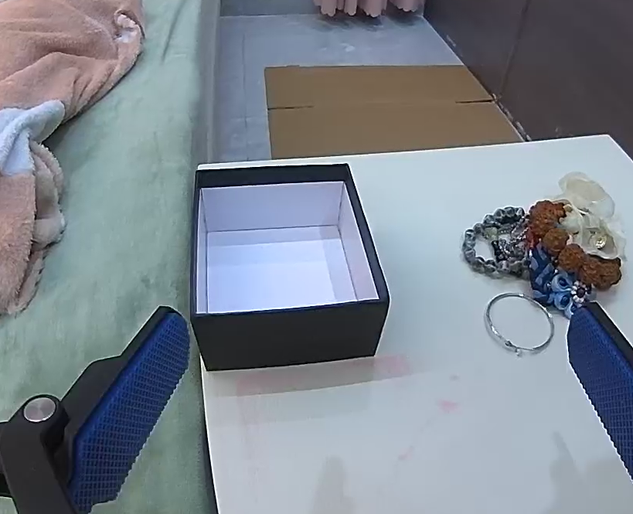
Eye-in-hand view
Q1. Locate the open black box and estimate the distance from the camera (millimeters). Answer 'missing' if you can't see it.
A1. (x=287, y=265), 338 millimeters

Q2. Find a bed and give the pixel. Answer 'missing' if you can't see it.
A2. (x=83, y=161)

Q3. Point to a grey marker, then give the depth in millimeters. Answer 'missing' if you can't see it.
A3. missing

